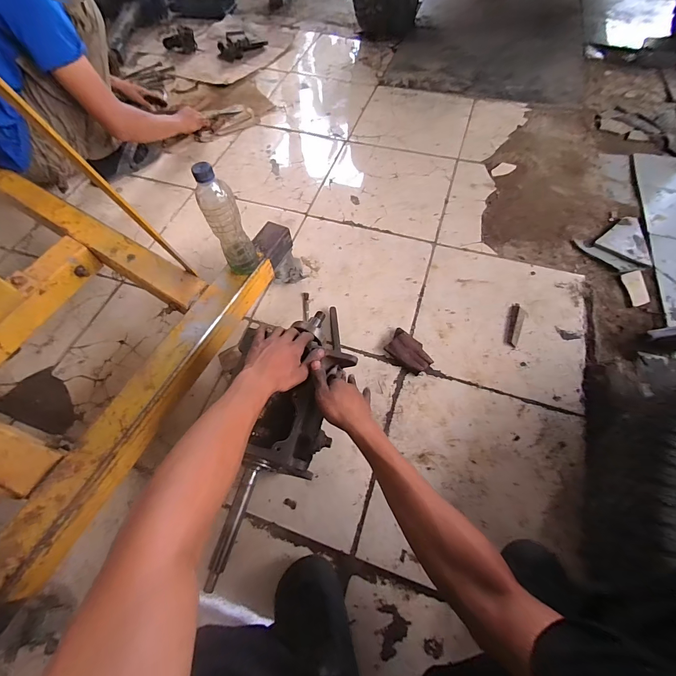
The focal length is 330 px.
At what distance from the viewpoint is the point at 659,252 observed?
0.867 metres

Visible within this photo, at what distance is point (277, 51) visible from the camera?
4.766 feet

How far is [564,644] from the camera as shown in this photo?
10.62 inches

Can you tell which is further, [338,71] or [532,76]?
[338,71]

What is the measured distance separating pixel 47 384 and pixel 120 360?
16.8cm

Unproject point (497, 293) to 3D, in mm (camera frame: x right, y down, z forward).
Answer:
(414, -116, 849)

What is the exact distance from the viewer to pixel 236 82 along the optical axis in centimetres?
135.1

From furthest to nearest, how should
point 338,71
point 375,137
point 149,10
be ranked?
point 149,10 → point 338,71 → point 375,137

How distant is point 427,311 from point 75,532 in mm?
811

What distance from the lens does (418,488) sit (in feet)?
1.323

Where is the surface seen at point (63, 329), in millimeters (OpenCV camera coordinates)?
(-705, -21, 841)

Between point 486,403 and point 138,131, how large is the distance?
1199mm

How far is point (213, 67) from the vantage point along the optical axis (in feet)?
4.589

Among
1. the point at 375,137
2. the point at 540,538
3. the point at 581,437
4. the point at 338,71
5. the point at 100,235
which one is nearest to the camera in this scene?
the point at 540,538

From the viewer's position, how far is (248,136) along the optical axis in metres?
1.203

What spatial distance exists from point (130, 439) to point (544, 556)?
71.7cm

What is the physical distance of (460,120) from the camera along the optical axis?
118.3cm

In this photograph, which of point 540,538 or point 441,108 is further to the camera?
point 441,108

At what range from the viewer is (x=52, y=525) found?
18.96 inches

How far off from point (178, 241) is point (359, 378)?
0.668 m

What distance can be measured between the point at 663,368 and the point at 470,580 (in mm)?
706

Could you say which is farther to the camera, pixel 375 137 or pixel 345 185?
pixel 375 137

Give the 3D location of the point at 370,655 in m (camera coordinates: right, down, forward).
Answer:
(0.053, 0.512, 0.527)
